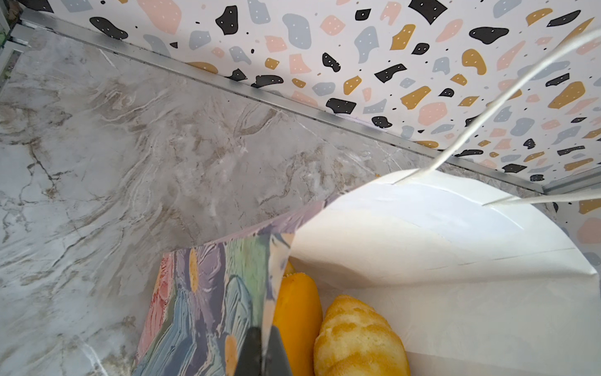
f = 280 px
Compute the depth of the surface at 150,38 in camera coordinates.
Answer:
Somewhere near 38.8cm.
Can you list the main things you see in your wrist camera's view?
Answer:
I see a paper bag with white cord handles, a yellow-orange object and a bread-like roll inside it, a grey marbled surface, and a terrazzo-patterned surface with a metal strip along its edge.
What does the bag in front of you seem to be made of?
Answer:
Paper or thin card
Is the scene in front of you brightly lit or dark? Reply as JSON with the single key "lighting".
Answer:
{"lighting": "bright"}
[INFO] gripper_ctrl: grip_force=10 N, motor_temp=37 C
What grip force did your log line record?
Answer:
The log line recorded a grip force of 10 N.
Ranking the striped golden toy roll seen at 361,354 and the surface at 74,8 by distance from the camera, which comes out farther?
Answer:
The more distant is the surface at 74,8.
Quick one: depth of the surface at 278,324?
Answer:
That's 18.9cm.
